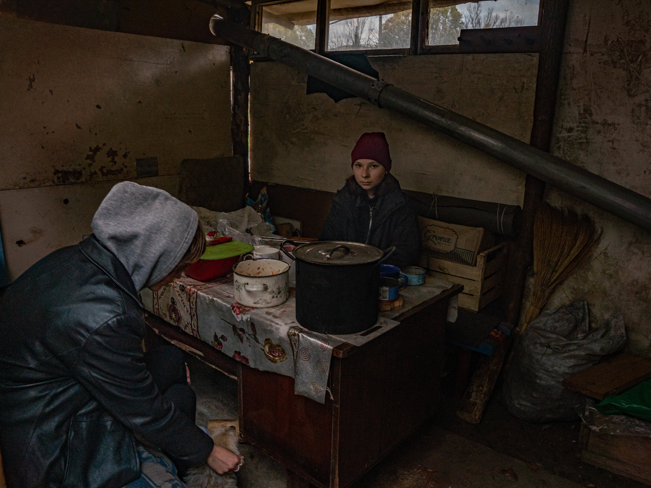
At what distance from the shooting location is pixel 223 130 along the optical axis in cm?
505

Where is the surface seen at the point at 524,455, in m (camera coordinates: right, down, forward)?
(1.22, 1.30, 2.84)

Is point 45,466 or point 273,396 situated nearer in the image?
point 45,466

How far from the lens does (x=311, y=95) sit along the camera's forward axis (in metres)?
4.53

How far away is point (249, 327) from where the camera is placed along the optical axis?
7.32 ft

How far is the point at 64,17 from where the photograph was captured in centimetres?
377

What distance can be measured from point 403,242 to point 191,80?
2.89m

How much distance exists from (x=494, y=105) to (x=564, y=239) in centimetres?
110

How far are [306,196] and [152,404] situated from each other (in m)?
3.35

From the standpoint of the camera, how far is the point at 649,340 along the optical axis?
122 inches

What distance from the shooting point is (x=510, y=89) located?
11.0 feet

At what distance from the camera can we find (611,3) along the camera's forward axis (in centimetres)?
295

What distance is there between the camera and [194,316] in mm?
2564

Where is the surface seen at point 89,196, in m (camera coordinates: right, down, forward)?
(-2.04, -0.41, 4.10)

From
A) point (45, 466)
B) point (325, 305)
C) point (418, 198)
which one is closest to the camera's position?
point (45, 466)

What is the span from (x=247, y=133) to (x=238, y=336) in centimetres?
343

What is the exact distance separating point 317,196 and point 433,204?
1345mm

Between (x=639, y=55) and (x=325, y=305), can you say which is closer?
(x=325, y=305)

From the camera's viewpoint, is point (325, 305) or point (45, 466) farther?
point (325, 305)

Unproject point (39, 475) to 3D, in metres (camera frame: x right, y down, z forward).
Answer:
(-0.89, 0.72, 1.48)

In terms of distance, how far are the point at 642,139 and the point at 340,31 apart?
2671 millimetres

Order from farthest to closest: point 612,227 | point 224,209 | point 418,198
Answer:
point 224,209 > point 418,198 > point 612,227

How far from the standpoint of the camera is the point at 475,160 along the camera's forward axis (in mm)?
3575
